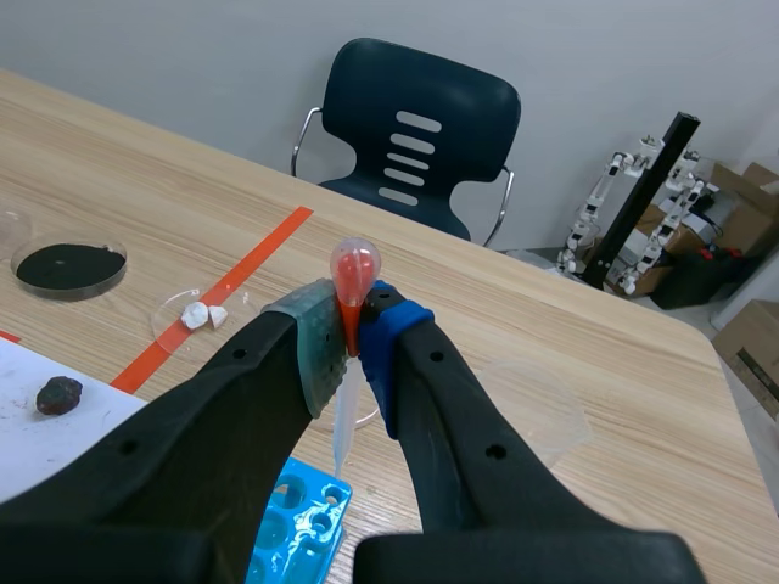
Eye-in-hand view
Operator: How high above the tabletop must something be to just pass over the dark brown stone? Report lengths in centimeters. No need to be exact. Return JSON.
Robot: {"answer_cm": 2}
